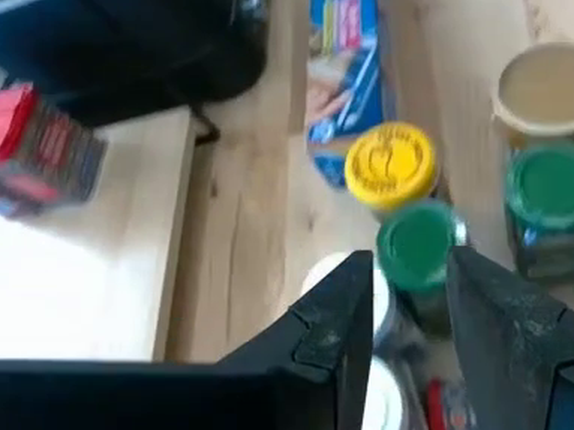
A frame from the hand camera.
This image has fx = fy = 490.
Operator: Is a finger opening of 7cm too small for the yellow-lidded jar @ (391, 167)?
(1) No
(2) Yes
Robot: (1)
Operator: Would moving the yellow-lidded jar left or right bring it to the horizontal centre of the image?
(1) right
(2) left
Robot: (2)
